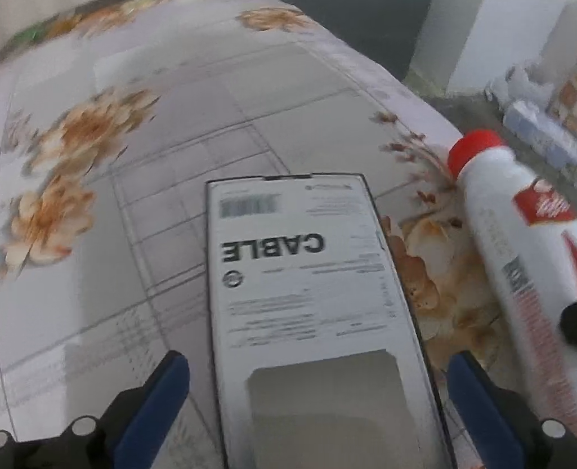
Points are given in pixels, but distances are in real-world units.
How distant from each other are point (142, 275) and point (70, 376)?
0.06m

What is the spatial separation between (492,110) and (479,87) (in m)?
0.13

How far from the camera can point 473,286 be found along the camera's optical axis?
0.524 ft

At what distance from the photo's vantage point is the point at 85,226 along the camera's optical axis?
17.3 centimetres

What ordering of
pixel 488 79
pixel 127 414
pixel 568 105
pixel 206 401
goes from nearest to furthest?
pixel 127 414, pixel 206 401, pixel 568 105, pixel 488 79

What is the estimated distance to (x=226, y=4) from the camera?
373 mm

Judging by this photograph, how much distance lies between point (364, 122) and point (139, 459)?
0.748 feet

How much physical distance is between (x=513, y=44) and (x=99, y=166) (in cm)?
149.3

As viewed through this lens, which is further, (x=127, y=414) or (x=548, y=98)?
(x=548, y=98)

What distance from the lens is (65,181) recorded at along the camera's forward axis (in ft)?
0.63

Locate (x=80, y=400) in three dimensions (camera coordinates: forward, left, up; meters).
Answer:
(0.121, 0.095, -0.071)

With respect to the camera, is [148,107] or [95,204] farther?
[148,107]

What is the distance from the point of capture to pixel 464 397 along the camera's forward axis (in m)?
0.09

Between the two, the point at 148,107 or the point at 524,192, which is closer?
the point at 524,192

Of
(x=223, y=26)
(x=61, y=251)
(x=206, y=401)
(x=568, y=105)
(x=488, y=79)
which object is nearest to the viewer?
(x=206, y=401)

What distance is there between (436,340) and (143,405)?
0.13 m

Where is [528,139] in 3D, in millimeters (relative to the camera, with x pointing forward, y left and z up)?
(1034, -886, 377)

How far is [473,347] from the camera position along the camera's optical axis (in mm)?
141

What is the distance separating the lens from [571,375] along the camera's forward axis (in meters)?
0.09

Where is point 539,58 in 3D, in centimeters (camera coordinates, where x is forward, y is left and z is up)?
(112.5, -112.2, 85.0)

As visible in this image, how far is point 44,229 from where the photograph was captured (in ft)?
0.56

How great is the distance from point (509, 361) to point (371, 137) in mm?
161

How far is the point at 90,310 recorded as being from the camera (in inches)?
5.72
